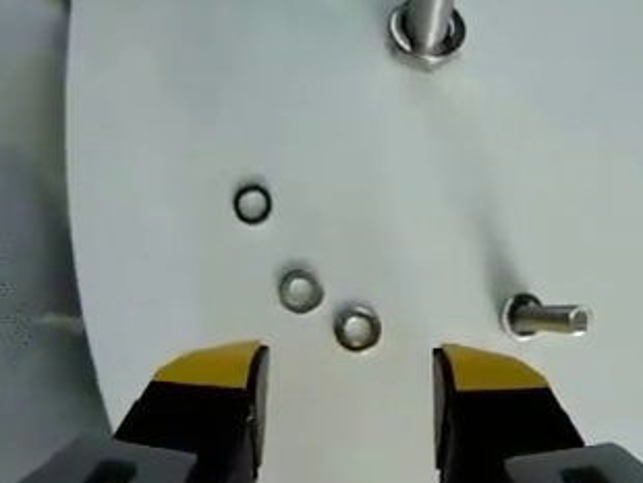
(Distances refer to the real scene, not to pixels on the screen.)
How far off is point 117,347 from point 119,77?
14.5 centimetres

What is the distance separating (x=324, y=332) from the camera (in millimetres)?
185

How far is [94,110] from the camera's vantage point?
0.216 meters

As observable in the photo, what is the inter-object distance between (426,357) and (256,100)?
0.142 meters

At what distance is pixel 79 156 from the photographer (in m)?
0.212

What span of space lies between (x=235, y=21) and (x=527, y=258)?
0.190m

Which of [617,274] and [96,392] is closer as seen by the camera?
[617,274]

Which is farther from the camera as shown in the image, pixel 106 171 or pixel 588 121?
pixel 106 171

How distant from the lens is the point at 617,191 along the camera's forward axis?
17.7 cm

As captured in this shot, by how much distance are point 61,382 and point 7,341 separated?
0.039 m

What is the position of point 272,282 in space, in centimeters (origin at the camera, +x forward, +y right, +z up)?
(19.0, -2.1, -1.8)

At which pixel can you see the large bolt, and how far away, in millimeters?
(430,1), 151 millimeters

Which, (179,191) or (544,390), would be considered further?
(179,191)

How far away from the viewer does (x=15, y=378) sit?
0.634 feet

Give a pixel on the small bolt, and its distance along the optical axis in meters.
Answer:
(544,316), 0.141 meters

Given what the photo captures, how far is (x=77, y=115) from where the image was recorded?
8.53 inches

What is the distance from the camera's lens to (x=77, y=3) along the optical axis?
23.2 cm

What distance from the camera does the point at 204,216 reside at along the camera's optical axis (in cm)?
19.9

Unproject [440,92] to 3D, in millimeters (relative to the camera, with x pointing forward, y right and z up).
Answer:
(194, 57, 69)
